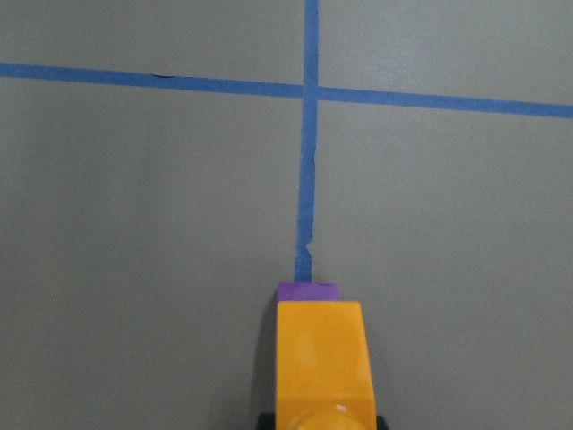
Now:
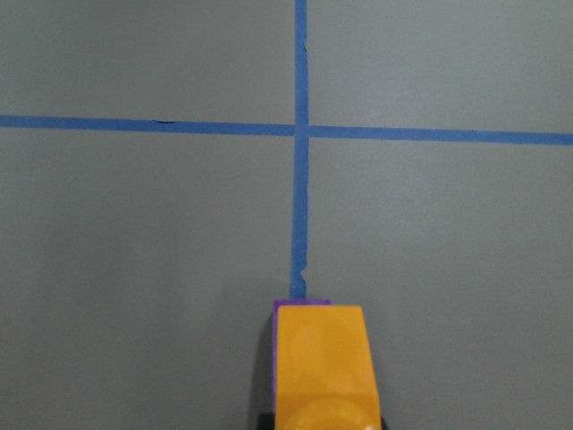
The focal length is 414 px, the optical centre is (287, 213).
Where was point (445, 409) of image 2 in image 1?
[441, 383]
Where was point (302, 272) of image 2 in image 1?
[307, 246]
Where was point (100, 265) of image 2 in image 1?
[100, 233]
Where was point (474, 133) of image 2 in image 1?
[489, 102]
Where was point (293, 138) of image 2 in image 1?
[301, 100]
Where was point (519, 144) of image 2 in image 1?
[535, 116]
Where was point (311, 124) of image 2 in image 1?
[320, 85]
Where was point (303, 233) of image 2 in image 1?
[310, 205]
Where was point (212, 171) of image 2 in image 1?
[215, 134]
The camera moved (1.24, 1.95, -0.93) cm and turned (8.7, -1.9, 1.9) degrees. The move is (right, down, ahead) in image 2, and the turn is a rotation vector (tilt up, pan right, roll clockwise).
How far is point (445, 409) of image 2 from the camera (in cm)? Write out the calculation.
Same point in image 1: (441, 383)
Lens distortion: small
Without the rotation = (441, 383) rotated by (-8.7, 1.9, -1.9) degrees = (477, 459)
Shift in y = 459 - 409 = 50 px
Pixels from centre = 459 - 213 = 246 px
Depth = (focal length * move down - pixels from centre * move ahead) / shift = (414 * 1.95 - 246 * (-0.93)) / 50 = (807.3 - (-228.78)) / 50 = 1036.08 / 50 = 20.7 cm
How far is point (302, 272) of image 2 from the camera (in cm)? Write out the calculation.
Same point in image 1: (307, 246)
Lens distortion: small
Without the rotation = (307, 246) rotated by (-8.7, 1.9, -1.9) degrees = (324, 310)
Shift in y = 310 - 272 = 38 px
Pixels from centre = 310 - 213 = 97 px
Depth = (focal length * move down - pixels from centre * move ahead) / shift = (414 * 1.95 - 97 * (-0.93)) / 38 = (807.3 - (-90.21)) / 38 = 897.51 / 38 = 23.6 cm
